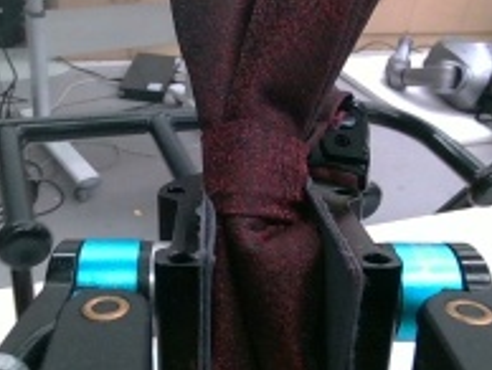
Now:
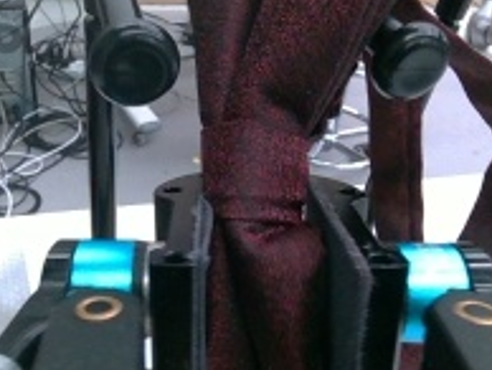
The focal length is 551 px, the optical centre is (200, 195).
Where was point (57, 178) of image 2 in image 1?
out of view
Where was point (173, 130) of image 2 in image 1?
[114, 185]
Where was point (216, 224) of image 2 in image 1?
on the gripper
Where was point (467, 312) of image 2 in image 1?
on the gripper
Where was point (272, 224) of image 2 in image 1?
moved
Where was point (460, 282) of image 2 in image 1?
on the gripper
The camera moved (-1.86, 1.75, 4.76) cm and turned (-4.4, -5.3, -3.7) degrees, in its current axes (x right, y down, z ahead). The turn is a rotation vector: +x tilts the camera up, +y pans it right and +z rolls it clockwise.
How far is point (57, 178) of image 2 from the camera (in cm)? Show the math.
Match in image 1: out of view, so can't triangulate
Depth ≈ 139.4 cm
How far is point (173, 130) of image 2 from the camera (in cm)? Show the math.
Match in image 1: (114, 185)
Lens distortion: small
Without the rotation = (114, 185) rotated by (4.4, 5.3, 3.7) degrees = (168, 139)
Disparity in y = 139 − 130 = 9 px, too small to triangulate
Depth ≈ 163.2 cm
